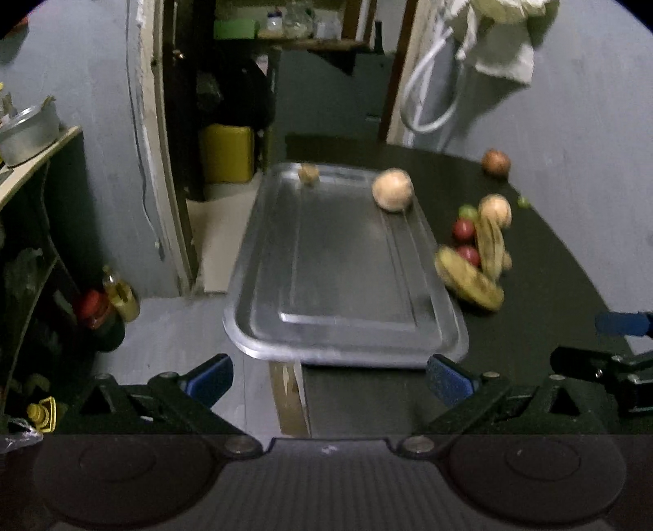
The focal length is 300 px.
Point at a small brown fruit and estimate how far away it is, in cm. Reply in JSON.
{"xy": [308, 173], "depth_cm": 38.0}
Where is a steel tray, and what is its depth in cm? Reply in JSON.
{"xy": [339, 265], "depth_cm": 30.1}
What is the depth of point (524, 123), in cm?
48.2
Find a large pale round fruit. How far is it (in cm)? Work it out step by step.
Position in the image: (393, 190)
Edge pixels: (385, 169), (400, 212)
Size in pixels = √((400 - 385)² + (212 - 169)²) = 46 px
Real size ≈ 5.7 cm
Depth = focal length · real size / size in pixels = 300 · 5.7 / 46 = 37.2 cm
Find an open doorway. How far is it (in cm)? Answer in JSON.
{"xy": [229, 102], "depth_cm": 137.9}
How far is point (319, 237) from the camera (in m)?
0.326
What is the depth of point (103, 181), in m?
0.702
